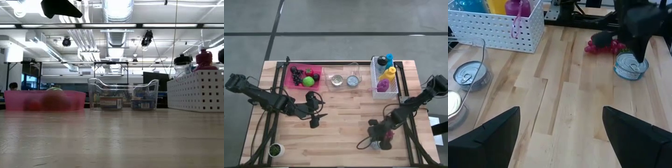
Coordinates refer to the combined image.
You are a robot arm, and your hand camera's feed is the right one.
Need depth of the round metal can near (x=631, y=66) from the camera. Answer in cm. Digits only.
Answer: 42.5
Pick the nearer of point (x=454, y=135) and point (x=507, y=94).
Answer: point (x=454, y=135)
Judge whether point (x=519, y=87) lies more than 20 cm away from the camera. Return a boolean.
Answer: true
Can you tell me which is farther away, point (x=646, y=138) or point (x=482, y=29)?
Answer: point (x=482, y=29)
